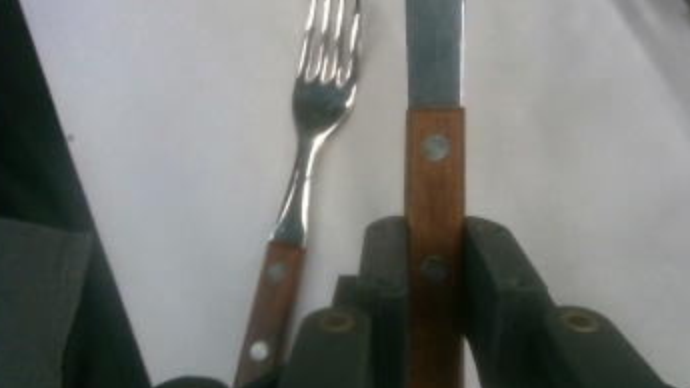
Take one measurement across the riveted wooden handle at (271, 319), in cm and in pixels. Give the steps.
True size ≈ 1.3 cm
Opposite edges: (250, 314), (287, 323)
Size in pixels = √((287 - 250)² + (323 - 314)²) = 38 px
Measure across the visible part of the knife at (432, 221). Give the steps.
True size ≈ 1.1 cm
Opposite edges: (406, 221), (462, 222)
Size in pixels = √((462 - 406)² + (222 - 221)²) = 56 px
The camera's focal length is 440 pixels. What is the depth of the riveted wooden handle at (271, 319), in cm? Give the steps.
Depth = focal length · true size / size in pixels = 440 · 1.3 / 38 = 15.1 cm
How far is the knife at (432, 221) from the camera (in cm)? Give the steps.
Depth = focal length · true size / size in pixels = 440 · 1.1 / 56 = 8.6 cm
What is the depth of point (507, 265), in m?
0.075
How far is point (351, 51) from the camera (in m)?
0.175
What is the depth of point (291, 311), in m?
0.154
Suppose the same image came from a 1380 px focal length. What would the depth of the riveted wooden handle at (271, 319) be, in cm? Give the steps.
Depth = focal length · true size / size in pixels = 1380 · 1.3 / 38 = 47.2 cm
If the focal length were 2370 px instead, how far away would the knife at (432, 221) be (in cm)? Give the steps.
Depth = focal length · true size / size in pixels = 2370 · 1.1 / 56 = 46.6 cm
